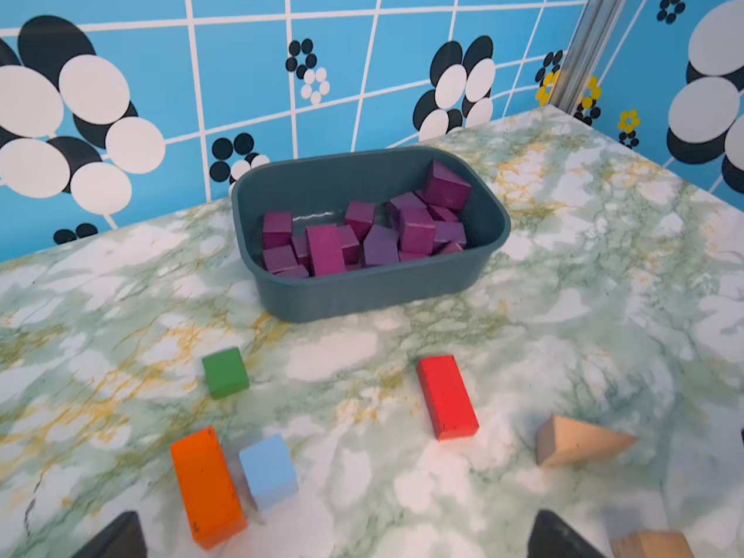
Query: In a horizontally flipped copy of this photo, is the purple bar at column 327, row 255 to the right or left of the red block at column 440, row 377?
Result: Right
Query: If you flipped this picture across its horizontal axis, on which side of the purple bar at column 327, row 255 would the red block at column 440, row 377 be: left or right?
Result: Right
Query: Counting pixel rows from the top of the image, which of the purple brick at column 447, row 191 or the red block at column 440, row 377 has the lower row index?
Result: The purple brick
